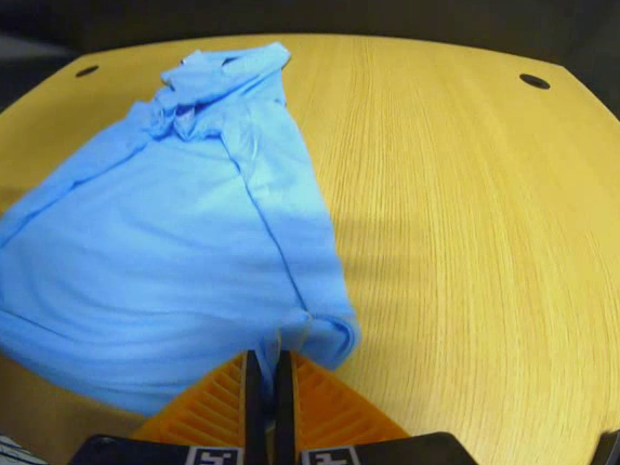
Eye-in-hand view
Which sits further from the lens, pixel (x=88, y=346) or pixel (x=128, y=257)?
pixel (x=128, y=257)
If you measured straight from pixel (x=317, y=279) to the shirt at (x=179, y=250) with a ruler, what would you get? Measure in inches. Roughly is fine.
approx. 4 in
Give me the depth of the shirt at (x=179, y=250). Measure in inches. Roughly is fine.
approx. 9 in
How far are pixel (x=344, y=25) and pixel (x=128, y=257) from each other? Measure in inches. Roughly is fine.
approx. 23 in
